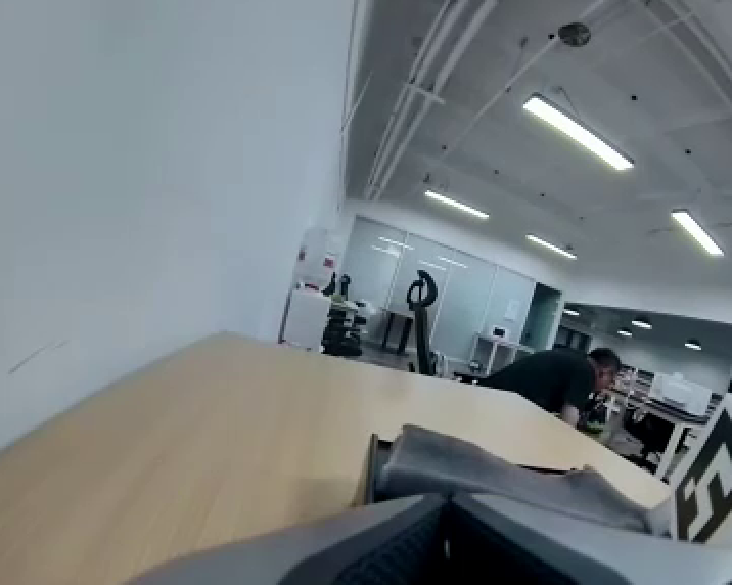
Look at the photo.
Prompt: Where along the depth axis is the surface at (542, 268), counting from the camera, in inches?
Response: 180.0 in

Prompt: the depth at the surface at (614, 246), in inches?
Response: 164.7 in

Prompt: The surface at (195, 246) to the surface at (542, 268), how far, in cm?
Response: 507.2 cm

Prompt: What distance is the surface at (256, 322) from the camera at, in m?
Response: 1.502 m

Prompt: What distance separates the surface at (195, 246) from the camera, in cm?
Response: 71.4 cm

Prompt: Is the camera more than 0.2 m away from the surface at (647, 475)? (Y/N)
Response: Y

